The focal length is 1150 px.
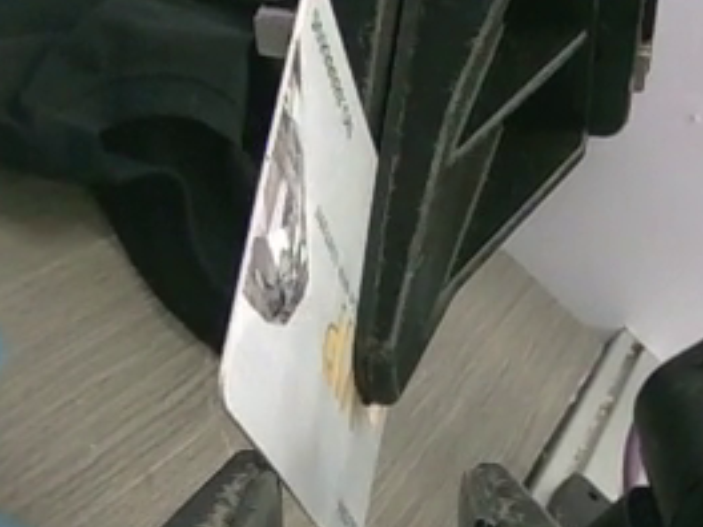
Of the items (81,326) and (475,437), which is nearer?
(81,326)

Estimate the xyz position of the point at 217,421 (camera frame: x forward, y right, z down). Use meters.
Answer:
(0.438, -0.051, 0.061)

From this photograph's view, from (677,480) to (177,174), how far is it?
22.6 cm

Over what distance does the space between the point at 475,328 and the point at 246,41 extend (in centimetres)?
21.2

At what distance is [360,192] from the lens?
16.5cm

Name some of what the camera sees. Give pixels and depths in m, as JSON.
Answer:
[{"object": "white credit card", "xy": [304, 304], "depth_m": 0.143}]

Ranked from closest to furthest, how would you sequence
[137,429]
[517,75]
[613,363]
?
1. [517,75]
2. [137,429]
3. [613,363]

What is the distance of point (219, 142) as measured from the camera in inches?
19.32

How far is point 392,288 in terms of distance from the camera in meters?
0.170

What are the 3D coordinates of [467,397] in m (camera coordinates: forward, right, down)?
(0.570, 0.058, 0.067)

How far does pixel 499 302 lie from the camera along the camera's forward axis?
0.668 meters

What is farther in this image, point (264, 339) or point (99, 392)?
point (99, 392)

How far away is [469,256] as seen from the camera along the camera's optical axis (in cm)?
19.6

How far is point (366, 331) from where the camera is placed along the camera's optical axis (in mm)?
169

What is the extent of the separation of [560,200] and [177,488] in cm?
41.4

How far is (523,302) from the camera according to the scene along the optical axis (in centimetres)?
68.9

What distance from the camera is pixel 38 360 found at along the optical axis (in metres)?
0.402

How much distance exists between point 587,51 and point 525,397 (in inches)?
16.35
